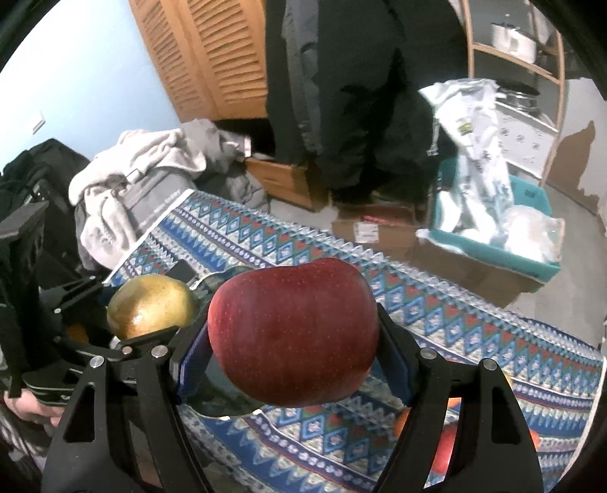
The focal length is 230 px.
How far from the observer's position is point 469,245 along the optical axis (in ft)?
1.194

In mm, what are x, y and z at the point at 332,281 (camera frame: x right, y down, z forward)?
(14, 13, 85)

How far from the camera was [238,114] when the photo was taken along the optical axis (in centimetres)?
77.3

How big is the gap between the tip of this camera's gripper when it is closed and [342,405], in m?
0.205

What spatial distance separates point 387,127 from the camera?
1.630ft

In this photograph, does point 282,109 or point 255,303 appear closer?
point 255,303

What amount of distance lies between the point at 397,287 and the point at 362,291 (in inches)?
10.32

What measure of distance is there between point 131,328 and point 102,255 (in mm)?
548

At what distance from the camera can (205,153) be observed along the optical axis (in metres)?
0.753

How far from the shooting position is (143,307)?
0.456 ft

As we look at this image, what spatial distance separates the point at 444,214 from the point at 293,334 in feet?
1.703

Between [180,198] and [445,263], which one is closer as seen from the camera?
[445,263]

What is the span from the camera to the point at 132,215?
0.537m

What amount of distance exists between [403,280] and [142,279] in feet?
1.064

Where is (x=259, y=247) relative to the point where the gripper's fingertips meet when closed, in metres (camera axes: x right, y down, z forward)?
(-0.066, -0.033, 0.320)

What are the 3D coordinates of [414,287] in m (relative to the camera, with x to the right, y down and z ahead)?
(0.176, 0.062, 0.307)

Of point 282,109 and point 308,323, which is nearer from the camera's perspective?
point 308,323

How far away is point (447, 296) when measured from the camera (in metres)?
0.285

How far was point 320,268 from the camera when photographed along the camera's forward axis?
0.302 ft

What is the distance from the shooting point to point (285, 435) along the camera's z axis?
218 mm

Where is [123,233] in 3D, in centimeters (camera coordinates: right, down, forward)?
(-45.7, -3.3, 51.0)

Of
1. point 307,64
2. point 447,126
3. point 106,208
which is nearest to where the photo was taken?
point 447,126

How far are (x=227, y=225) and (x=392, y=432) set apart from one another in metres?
0.487

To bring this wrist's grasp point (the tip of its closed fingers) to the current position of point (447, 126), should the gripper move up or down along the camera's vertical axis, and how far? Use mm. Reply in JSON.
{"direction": "up", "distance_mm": 257}

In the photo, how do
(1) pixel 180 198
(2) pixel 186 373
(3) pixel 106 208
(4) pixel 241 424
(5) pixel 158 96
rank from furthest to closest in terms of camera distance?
(5) pixel 158 96 → (1) pixel 180 198 → (3) pixel 106 208 → (4) pixel 241 424 → (2) pixel 186 373

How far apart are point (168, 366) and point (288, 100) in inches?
24.27

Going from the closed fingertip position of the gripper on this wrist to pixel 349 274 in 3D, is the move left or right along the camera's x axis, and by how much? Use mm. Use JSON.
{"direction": "right", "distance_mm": 21}
